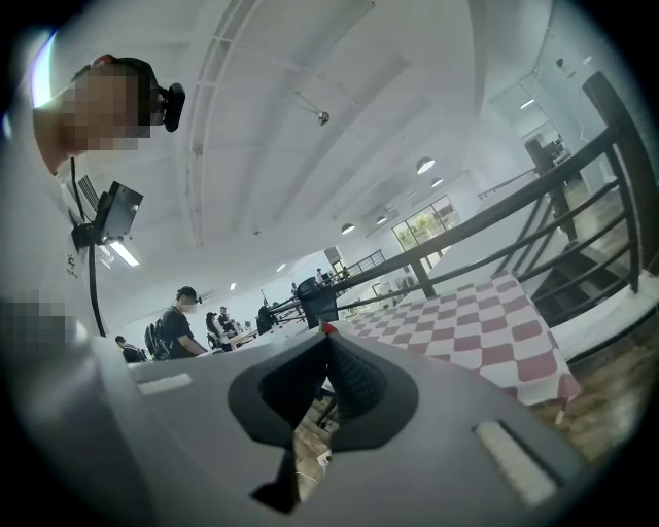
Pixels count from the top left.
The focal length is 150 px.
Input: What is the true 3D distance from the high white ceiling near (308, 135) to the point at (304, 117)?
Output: My estimate is 0.44 m.
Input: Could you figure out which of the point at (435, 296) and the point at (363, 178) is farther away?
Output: That would be the point at (363, 178).
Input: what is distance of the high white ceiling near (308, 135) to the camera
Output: Looks like 2.77 m.
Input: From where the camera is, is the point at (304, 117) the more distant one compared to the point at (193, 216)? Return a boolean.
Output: false
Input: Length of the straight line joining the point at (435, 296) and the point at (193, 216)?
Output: roughly 4.25 m
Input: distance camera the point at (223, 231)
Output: It's about 4.23 m away.
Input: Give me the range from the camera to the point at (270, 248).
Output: It's about 5.17 m away.
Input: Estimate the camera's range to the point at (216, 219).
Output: The point at (216, 219) sits about 3.62 m away.
